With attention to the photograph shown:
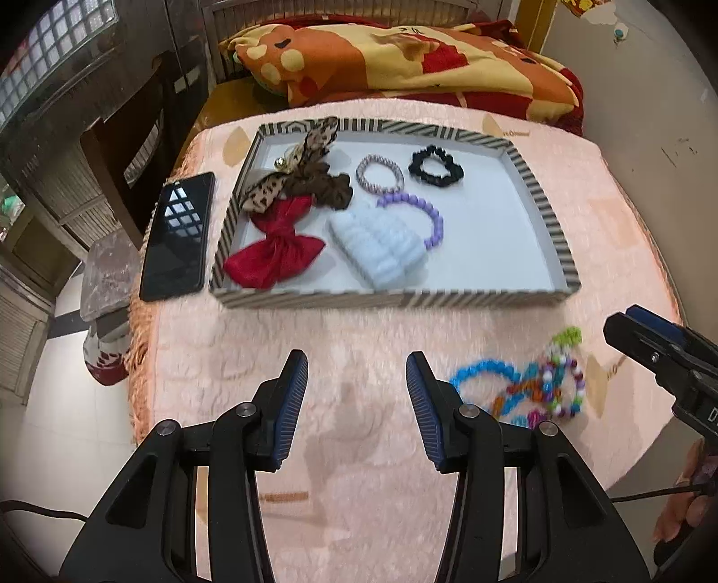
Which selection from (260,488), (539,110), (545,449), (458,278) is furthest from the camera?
(539,110)

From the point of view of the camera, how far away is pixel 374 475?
0.552ft

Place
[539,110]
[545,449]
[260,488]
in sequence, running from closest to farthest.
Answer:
1. [545,449]
2. [260,488]
3. [539,110]

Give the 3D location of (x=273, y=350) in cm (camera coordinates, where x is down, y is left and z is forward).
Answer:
(4.4, 6.4, 20.4)

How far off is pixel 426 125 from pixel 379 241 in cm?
19.4

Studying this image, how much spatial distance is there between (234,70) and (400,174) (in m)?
0.536

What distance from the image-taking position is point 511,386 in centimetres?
18.8

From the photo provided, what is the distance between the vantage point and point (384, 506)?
0.517 ft

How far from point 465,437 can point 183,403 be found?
209 millimetres

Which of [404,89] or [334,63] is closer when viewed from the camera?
[334,63]

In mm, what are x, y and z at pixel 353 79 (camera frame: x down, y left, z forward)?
(-297, 3, 299)

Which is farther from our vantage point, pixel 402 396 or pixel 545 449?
pixel 402 396

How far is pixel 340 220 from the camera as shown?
0.217 meters

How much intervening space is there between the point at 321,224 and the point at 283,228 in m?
0.040

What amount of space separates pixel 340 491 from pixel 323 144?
312mm

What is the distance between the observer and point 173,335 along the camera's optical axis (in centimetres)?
20.2

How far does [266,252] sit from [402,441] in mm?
180

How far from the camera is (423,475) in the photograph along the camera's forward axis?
6.62 inches

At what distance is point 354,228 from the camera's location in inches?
8.40

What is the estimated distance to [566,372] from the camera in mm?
202

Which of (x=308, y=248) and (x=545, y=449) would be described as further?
(x=308, y=248)

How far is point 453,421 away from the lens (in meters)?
0.075

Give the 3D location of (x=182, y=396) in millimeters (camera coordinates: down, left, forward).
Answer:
(84, 141, 181)
